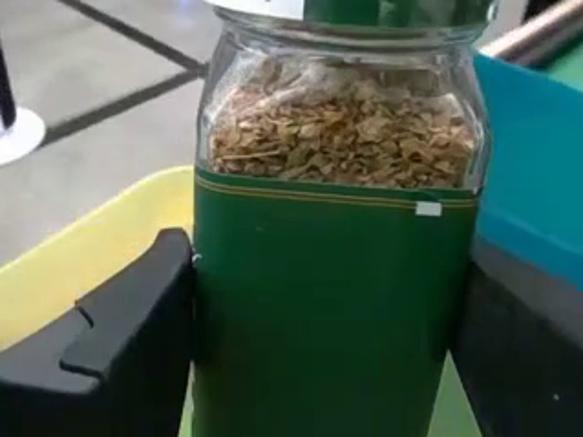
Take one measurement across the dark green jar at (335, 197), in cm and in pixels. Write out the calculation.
Physical size ~ 4.1 cm
Opposite edges: (195, 193), (477, 202)
Size in pixels = sqrt((477 - 195)**2 + (202 - 193)**2) = 282 px
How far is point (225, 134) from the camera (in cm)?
8.3
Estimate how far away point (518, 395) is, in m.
0.076
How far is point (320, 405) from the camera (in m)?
0.093
